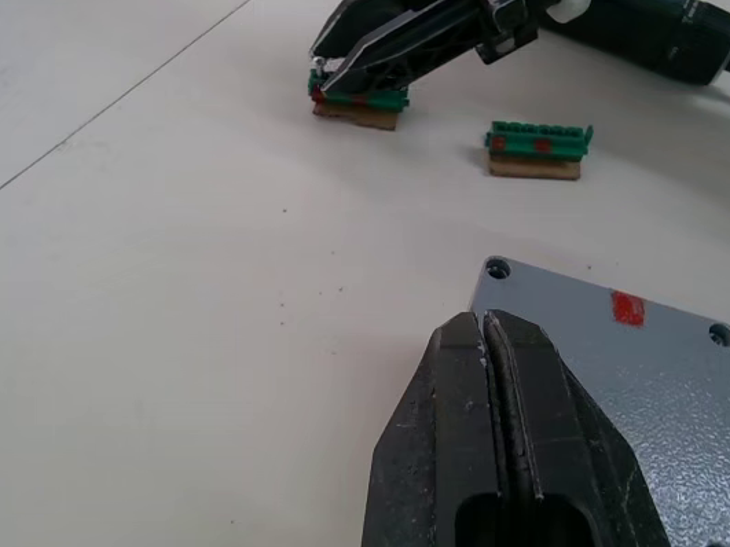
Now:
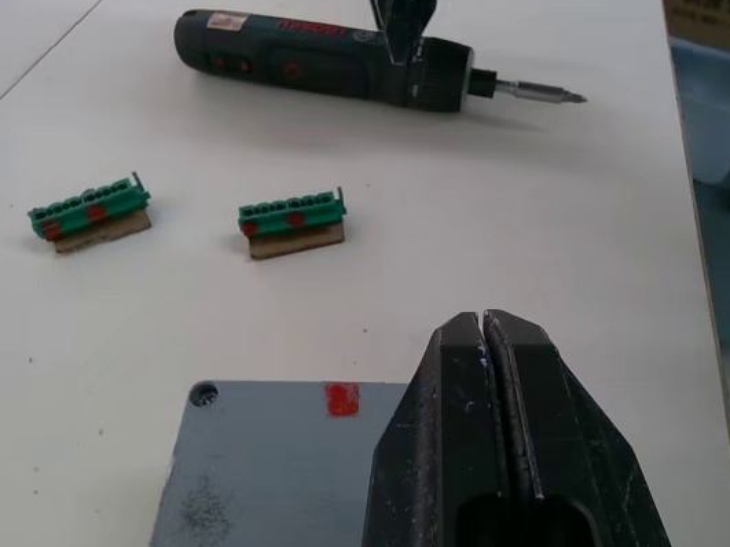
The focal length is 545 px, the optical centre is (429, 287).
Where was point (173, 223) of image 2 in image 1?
[422, 128]
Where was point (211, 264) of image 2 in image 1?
[451, 169]
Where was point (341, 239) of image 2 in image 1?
[575, 177]
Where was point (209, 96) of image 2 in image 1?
hidden
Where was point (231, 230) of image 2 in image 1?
[474, 143]
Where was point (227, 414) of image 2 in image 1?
[519, 292]
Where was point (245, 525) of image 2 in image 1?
hidden
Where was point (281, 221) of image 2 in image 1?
[528, 144]
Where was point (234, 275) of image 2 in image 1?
[472, 185]
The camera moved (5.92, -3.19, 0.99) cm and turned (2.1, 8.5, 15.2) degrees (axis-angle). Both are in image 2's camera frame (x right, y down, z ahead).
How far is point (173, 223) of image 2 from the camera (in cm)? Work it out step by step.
In image 1: (422, 128)
Lens distortion: small
With the camera's turn undone = (422, 128) rotated by (-2.1, -8.5, -15.2) degrees = (302, 165)
Shift in x = 302 - 173 = 129 px
Pixels from centre = 302 - 429 = -127 px
Depth = (focal length * move right - pixels from centre * move ahead) / shift = (545 * 5.92 - (-127) * 0.99) / 129 = (3226.4 - (-125.73)) / 129 = 3352.13 / 129 = 26.0 cm
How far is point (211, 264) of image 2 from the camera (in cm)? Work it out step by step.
In image 1: (451, 169)
Lens distortion: small
With the camera's turn undone = (451, 169) rotated by (-2.1, -8.5, -15.2) degrees = (342, 198)
Shift in x = 342 - 211 = 131 px
Pixels from centre = 342 - 429 = -87 px
Depth = (focal length * move right - pixels from centre * move ahead) / shift = (545 * 5.92 - (-87) * 0.99) / 131 = (3226.4 - (-86.13)) / 131 = 3312.53 / 131 = 25.3 cm
